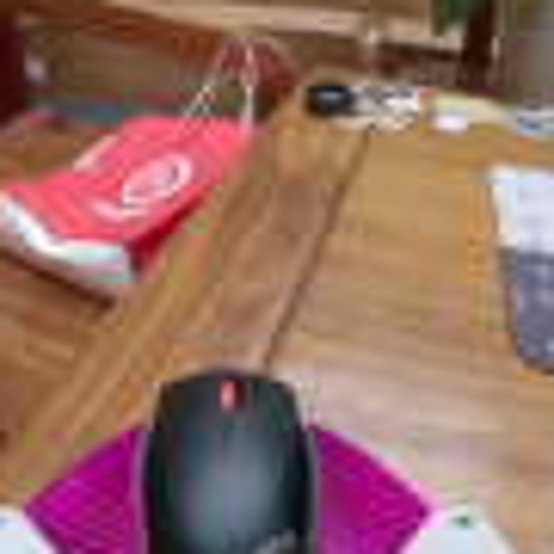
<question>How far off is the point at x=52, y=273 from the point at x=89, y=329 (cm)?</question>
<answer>around 8.6 cm</answer>
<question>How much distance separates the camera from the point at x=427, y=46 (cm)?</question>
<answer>around 136.2 cm</answer>
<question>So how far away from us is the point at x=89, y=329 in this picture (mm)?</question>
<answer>around 479 mm</answer>
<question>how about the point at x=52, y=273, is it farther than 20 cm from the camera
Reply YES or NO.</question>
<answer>YES</answer>
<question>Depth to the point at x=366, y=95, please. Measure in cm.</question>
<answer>around 48.9 cm</answer>
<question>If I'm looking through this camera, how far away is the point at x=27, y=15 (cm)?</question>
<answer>around 72.1 cm</answer>
